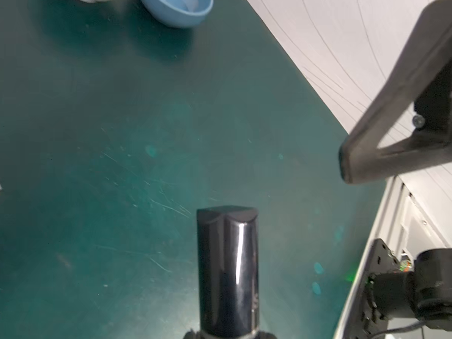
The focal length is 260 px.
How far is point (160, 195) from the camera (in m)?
0.29
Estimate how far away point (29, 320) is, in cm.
20.0
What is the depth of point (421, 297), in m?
0.33
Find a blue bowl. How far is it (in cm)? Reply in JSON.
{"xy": [170, 7], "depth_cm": 32.0}
